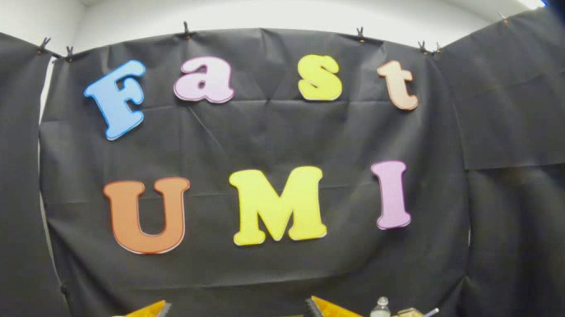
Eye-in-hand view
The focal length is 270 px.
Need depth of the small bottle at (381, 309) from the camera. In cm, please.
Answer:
approx. 60.3 cm
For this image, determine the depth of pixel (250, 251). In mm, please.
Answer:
approx. 869 mm
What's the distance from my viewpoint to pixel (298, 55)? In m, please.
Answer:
approx. 1.092 m
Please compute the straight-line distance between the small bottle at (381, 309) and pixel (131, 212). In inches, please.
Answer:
approx. 35.2 in
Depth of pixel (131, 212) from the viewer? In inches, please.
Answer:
approx. 31.3 in
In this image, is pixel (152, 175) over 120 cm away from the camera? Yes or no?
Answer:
no
